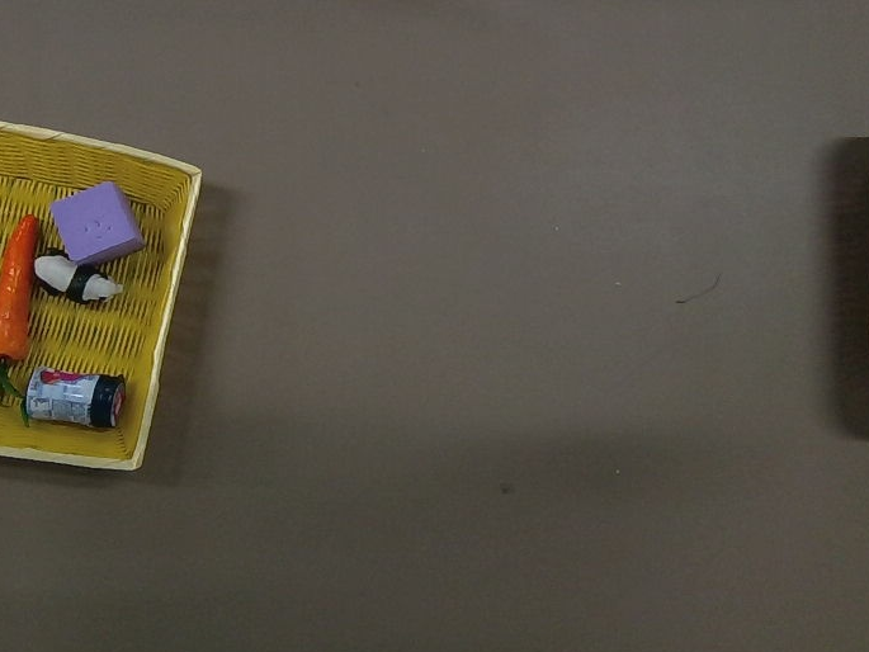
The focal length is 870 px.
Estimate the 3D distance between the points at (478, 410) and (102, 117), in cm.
48.5
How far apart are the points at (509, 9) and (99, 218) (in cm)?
47.1
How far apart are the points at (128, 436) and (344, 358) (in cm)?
21.8
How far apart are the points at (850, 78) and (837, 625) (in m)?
0.546
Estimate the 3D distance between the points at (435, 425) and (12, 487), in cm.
41.7
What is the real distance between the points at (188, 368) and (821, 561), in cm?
64.7
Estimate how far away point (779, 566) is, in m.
0.846
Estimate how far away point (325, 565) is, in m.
0.838
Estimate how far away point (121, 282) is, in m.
0.849
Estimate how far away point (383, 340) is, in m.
0.864
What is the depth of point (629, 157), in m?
0.896
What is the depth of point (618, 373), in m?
0.864
